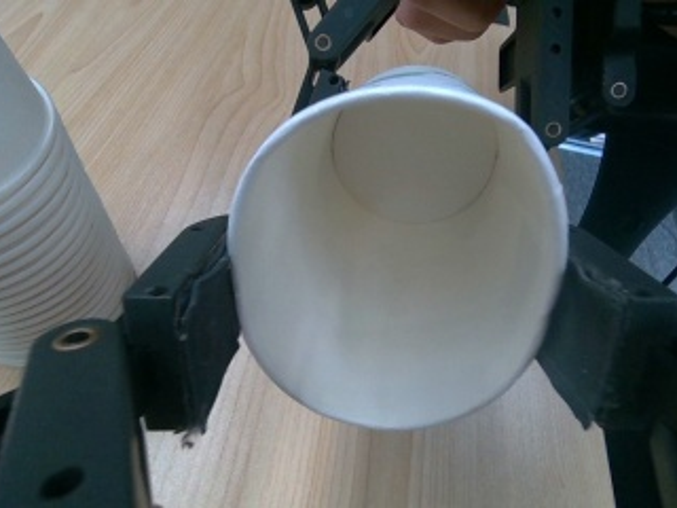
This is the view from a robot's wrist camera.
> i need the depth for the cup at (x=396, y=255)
The camera is 13.7 centimeters from the cup at (x=396, y=255).
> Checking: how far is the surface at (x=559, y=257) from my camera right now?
It's roughly 8.4 centimeters from the lens.
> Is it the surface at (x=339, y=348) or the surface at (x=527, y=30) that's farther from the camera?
The surface at (x=527, y=30) is the more distant one.
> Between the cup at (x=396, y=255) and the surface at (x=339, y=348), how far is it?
I'd say 4.1 centimeters.
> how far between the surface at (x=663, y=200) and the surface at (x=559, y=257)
Somewhere around 35.6 centimeters.
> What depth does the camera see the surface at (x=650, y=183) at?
Roughly 35.2 centimeters from the viewpoint.
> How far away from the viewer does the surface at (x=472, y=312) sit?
It's about 10.8 centimeters away.
